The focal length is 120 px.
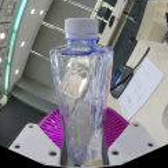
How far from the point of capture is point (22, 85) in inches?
185.61

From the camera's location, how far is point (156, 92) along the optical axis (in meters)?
0.405

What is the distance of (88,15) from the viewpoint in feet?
15.030

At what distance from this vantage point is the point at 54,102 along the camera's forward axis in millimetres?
4849

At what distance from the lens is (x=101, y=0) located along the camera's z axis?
4316 mm

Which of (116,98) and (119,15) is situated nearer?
(116,98)

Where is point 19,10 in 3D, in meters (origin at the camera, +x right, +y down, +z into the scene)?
(-1.824, -1.955, 2.531)

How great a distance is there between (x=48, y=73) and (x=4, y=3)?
12.652ft

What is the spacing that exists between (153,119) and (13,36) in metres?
3.827

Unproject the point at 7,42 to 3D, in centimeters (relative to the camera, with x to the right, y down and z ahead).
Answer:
(-218.3, -107.8, 275.2)

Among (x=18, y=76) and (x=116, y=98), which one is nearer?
(x=116, y=98)

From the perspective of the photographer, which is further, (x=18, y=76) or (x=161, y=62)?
(x=18, y=76)

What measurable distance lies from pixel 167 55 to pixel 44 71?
5.428 metres

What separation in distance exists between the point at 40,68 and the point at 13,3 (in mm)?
3482

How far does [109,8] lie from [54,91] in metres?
4.350

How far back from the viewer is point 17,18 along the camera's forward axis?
2.634 m

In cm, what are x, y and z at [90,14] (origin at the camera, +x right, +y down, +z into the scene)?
(27.6, -296.5, 455.9)

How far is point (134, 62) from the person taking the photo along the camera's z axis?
2.179 ft

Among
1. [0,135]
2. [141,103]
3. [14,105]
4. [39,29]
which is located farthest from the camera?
[39,29]

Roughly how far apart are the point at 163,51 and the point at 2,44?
3.415 m

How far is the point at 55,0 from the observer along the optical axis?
14.031 ft

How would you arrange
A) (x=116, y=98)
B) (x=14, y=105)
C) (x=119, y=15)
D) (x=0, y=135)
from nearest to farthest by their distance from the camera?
(x=116, y=98), (x=119, y=15), (x=0, y=135), (x=14, y=105)

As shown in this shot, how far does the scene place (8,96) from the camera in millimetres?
4198
